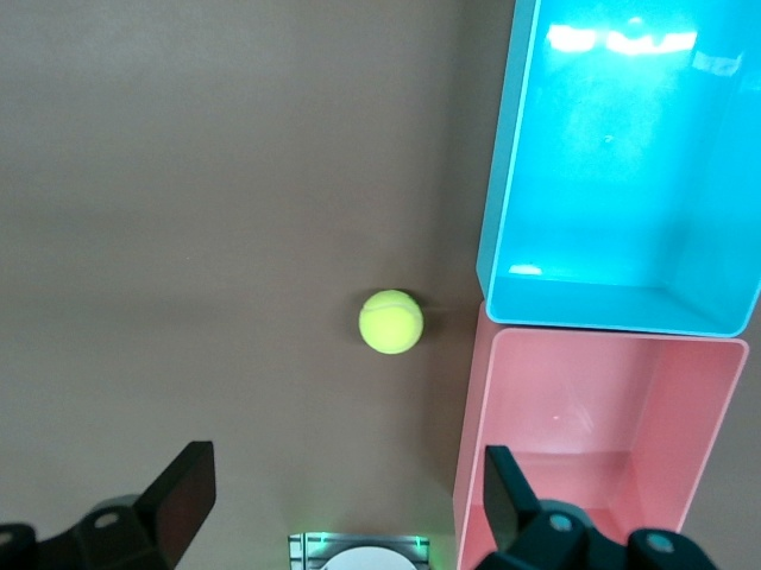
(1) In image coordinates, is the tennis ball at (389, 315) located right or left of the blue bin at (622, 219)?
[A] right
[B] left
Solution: B
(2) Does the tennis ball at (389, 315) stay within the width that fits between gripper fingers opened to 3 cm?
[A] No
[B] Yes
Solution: A
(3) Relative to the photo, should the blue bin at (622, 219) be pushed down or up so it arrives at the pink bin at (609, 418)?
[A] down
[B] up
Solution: A
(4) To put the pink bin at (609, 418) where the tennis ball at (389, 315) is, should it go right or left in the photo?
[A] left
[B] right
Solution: A
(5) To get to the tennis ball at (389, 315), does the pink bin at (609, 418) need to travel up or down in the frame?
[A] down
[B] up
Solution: B
